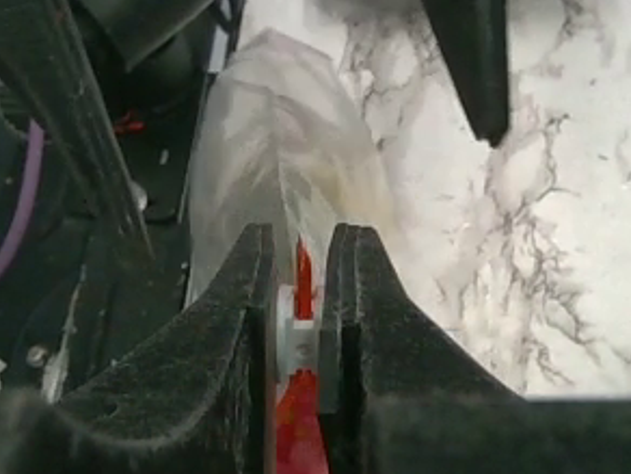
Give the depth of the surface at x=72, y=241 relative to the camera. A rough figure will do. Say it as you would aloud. fifty-two centimetres
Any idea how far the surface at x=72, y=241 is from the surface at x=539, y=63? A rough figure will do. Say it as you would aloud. thirty-two centimetres
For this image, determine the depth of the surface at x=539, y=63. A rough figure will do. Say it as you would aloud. fifty-five centimetres
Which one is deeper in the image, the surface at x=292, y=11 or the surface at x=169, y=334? the surface at x=292, y=11
